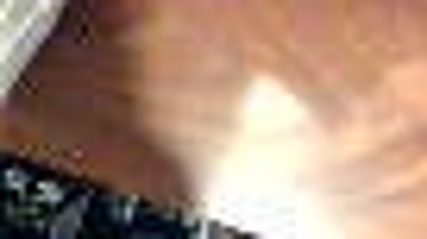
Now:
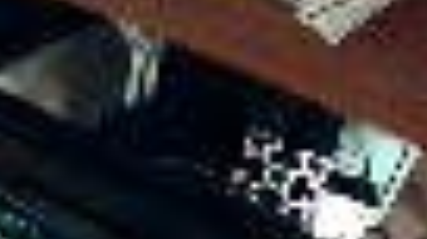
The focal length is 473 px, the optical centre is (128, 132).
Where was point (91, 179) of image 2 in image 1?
out of view
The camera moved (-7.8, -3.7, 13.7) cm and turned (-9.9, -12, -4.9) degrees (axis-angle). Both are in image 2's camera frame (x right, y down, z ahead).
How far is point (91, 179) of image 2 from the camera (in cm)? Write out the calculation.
In image 1: out of view, so can't triangulate
Estimated depth ≈ 26.6 cm
